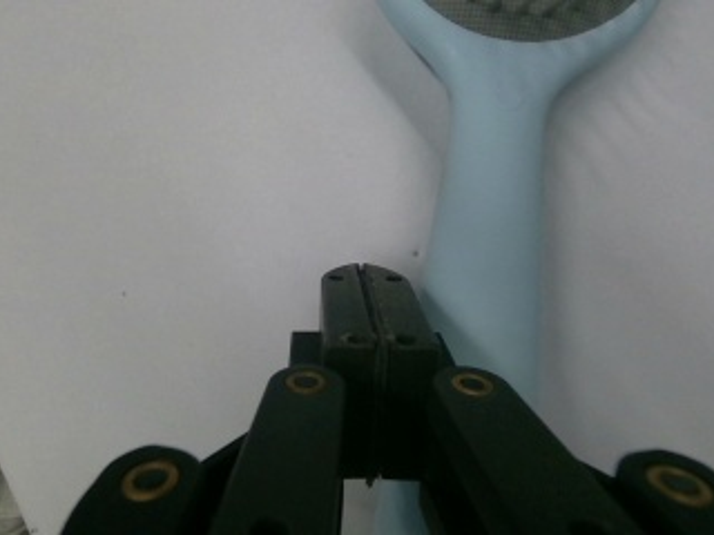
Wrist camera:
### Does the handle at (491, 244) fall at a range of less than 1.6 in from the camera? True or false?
false

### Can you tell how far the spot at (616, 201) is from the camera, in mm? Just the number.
120

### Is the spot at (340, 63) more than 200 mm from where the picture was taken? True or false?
false

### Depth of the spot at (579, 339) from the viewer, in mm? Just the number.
115

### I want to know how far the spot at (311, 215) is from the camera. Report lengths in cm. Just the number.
12.6

